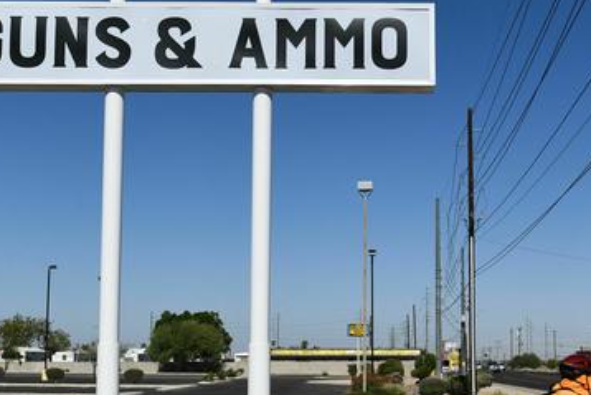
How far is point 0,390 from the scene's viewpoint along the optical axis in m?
48.8

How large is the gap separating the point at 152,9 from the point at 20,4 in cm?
216

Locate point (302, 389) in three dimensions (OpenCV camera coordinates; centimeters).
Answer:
(47, 1215, 5982)

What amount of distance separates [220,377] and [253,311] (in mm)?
64985

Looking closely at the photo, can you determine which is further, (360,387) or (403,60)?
(360,387)

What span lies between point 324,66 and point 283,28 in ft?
3.04

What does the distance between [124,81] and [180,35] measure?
47.0 inches

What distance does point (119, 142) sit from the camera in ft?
52.3

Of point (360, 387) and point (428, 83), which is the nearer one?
point (428, 83)

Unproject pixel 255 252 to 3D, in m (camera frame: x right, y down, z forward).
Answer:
(-0.65, 0.89, 15.54)

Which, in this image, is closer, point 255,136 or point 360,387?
point 255,136

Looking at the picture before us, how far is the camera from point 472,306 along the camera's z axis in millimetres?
39913

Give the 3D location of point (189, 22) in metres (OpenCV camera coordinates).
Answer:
(-1.74, -2.87, 15.94)

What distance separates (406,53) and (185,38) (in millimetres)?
3645

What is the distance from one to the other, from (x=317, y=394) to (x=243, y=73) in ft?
127

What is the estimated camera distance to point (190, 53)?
15862 millimetres

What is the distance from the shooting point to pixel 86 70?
15.9 meters

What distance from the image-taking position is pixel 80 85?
52.0ft

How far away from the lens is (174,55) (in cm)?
1587

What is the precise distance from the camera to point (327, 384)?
70.0 meters

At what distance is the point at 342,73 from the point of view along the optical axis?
15746 mm
